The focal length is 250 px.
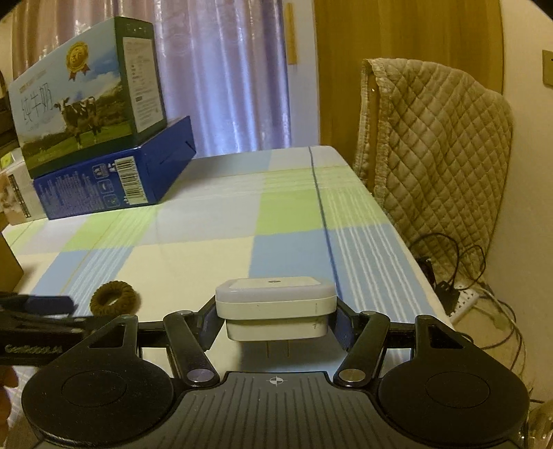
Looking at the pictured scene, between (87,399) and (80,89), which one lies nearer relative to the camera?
(87,399)

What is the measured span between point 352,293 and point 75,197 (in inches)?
17.36

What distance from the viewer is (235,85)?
1102 millimetres

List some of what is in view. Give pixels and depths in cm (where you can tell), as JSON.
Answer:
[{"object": "quilted cover", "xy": [436, 155], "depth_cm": 42.9}, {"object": "hair tie", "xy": [113, 298]}, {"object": "white plug-in adapter", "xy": [275, 309], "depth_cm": 11.0}]

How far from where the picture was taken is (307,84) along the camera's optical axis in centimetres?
55.9

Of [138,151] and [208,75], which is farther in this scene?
[208,75]

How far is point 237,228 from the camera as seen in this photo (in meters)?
0.287

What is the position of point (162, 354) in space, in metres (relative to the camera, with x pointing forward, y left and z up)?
(0.150, 0.076, -0.078)

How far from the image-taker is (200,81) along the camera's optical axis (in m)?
1.109

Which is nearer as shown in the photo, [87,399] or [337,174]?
[87,399]

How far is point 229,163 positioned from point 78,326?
1.296ft

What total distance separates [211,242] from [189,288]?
2.59 inches

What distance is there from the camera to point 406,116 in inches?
16.03

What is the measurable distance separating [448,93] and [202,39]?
1.162 m

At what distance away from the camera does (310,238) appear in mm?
263

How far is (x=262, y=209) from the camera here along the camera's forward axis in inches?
12.41

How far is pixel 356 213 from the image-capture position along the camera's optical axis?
0.959 ft

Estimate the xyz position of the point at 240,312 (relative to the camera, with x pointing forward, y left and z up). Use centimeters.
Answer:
(11.0, 1.6, -3.2)
